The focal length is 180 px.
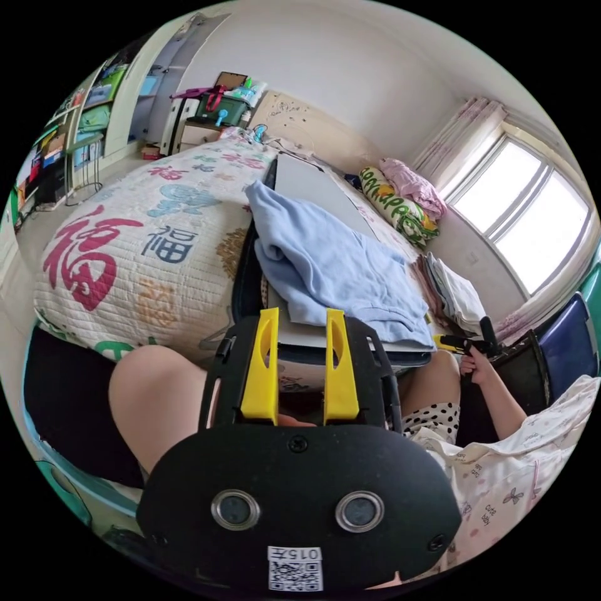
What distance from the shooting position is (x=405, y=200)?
1734 millimetres

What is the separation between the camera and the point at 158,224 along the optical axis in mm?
335

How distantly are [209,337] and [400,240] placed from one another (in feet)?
6.503

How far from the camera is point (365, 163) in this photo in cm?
247.1

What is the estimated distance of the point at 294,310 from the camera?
1.195 feet

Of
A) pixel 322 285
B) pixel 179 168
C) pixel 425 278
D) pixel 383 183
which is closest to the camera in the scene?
pixel 322 285

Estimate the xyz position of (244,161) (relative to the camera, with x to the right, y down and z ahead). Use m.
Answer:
(-0.390, -0.985, 0.918)

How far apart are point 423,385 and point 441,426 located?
9.16 inches

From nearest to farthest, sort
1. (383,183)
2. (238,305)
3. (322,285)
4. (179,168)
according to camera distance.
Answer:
(238,305), (322,285), (179,168), (383,183)

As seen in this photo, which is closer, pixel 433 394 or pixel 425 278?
pixel 433 394

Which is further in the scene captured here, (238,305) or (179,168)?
(179,168)

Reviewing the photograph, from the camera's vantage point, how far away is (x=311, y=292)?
1.329 feet

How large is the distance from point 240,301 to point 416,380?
0.849 meters

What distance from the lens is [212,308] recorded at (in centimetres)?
33.3

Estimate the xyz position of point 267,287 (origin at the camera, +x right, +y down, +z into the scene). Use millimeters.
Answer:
(-78, -44, 389)

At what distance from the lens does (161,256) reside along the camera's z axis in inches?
11.59

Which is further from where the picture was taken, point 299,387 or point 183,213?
point 299,387

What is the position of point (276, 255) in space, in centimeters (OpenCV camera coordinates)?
(-6.1, -12.3, 40.8)

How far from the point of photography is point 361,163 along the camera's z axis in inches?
97.56

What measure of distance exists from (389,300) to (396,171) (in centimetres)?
245.1

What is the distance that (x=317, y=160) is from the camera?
235.4cm

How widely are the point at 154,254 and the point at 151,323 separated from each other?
5.76 inches

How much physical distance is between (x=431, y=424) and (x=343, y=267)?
0.657 metres
